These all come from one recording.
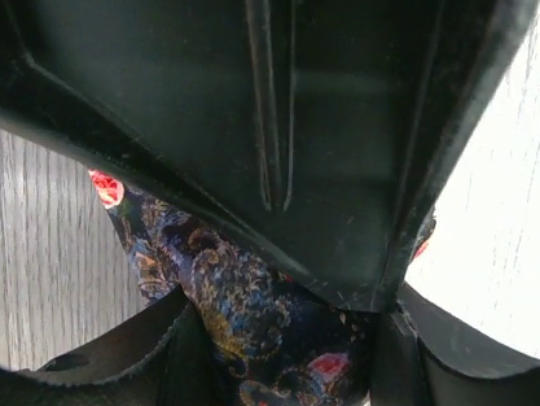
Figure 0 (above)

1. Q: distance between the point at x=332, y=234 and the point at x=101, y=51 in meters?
0.044
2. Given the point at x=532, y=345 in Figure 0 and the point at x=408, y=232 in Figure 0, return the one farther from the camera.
point at x=532, y=345 in Figure 0
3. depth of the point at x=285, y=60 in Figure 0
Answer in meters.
0.061
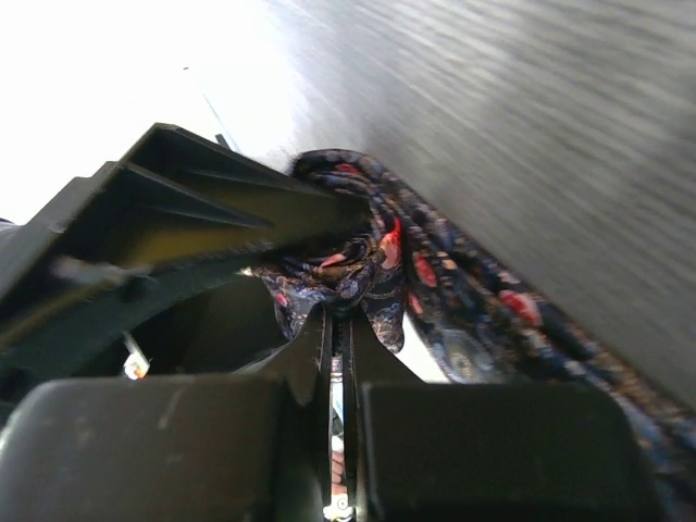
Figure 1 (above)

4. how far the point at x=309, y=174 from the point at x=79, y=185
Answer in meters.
0.074
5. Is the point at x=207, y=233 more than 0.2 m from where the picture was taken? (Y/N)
N
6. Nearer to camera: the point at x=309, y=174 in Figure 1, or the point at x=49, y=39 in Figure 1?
point at x=309, y=174 in Figure 1
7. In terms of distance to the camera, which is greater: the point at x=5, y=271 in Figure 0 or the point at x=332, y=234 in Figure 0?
point at x=5, y=271 in Figure 0
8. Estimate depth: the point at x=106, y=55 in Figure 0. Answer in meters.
0.065
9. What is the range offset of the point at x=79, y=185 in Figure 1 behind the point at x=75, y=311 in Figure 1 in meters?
0.030
